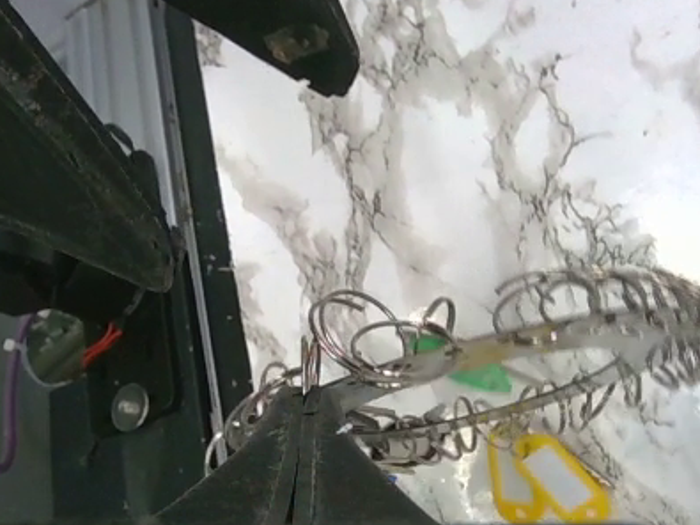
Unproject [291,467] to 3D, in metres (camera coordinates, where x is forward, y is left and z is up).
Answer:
(0.097, 0.008, -0.029)

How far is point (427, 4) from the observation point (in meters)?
0.43

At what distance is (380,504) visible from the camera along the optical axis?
83 mm

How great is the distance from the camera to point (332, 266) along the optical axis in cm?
40.1

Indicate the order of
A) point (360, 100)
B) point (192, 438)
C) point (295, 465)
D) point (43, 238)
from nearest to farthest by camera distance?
point (295, 465) < point (43, 238) < point (192, 438) < point (360, 100)

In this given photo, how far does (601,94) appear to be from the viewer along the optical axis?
1.176 feet

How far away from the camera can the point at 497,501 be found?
1.024 feet

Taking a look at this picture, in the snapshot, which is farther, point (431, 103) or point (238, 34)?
point (431, 103)

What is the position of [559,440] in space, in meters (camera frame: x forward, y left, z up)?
(0.309, -0.094, -0.080)

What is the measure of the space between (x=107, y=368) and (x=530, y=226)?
0.28 meters

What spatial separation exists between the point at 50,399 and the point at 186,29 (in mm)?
294

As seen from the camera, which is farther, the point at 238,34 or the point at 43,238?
the point at 238,34

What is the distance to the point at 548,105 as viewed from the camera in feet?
1.22

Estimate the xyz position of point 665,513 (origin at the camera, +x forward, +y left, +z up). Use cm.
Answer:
(28.0, -13.0, -10.3)

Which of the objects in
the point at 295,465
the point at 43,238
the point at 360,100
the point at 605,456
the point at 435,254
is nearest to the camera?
the point at 295,465

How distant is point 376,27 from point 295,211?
12.9cm

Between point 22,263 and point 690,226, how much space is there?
0.33 m

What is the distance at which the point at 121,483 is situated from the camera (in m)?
0.42

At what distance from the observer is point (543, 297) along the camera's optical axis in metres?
0.33

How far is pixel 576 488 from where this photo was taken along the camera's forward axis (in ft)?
0.97

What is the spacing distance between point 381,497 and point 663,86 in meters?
0.32

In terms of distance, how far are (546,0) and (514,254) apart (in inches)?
5.85

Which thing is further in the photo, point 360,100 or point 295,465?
point 360,100
